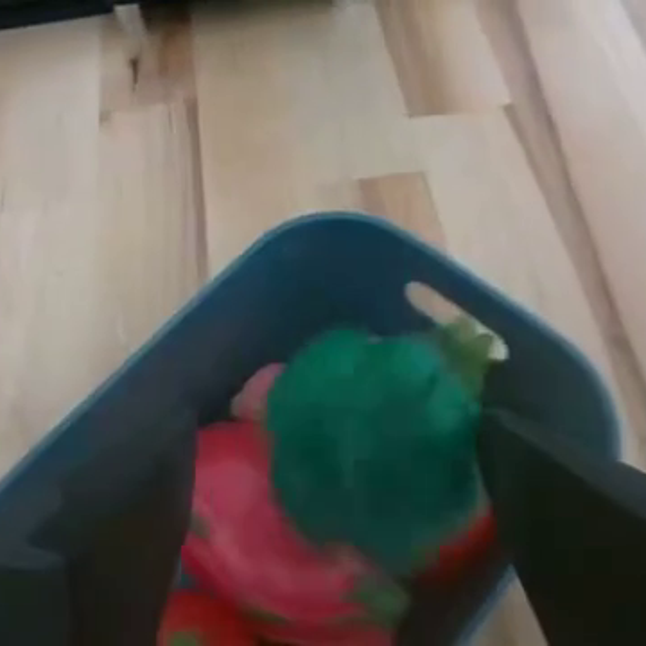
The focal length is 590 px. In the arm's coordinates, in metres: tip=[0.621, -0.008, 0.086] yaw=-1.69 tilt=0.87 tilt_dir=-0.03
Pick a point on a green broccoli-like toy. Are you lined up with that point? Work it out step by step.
Green broccoli-like toy: at (370, 440)
Spot straight below the gripper: (348, 439)
Offset right in the picture ≈ 0.004 m
Offset up in the picture ≈ -0.001 m
Picture right, in the arm's axes = (cos(yaw), sin(yaw)) = (cos(-1.69), sin(-1.69)) = (-0.119, -0.993)
Picture up, in the arm's axes = (-sin(yaw), cos(yaw)) = (0.993, -0.119)
Move = offset right × picture right + offset up × picture up = 0.004 × (-0.119, -0.993) + (-0.001) × (0.993, -0.119) = (-0.001, -0.004) m
New position = tip + move = (0.621, -0.008) + (-0.001, -0.004) = (0.620, -0.012) m
Distance to move = √((-0.001)² + (-0.004)²) = 0.004 m
Lined up (within 0.02 m)? 0.004 < 0.02, so yes
